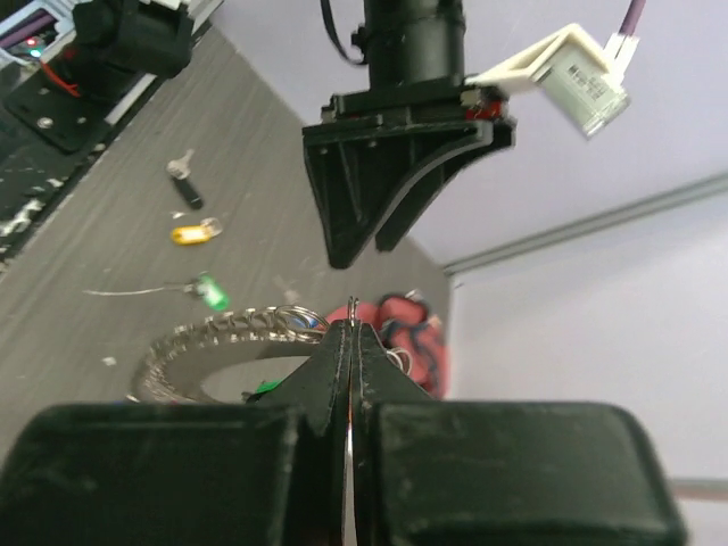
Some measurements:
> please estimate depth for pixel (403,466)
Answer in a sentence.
That's 3.2 centimeters.
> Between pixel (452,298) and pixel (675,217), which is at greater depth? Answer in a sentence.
Pixel (452,298) is deeper.
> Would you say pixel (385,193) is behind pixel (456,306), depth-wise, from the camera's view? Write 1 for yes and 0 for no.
0
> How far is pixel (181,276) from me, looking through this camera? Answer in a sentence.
It's 51.6 centimeters away.
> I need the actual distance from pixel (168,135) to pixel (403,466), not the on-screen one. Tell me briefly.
approx 60.8 centimeters
